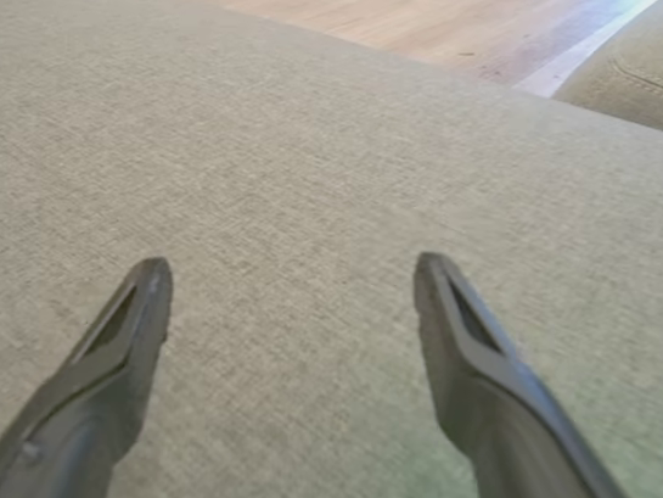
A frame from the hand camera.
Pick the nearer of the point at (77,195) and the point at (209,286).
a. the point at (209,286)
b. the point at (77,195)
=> a
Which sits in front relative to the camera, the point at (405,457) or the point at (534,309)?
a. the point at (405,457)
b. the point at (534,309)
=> a
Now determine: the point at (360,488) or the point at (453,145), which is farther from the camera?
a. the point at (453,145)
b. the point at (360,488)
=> a
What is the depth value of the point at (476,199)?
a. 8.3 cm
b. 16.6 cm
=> b
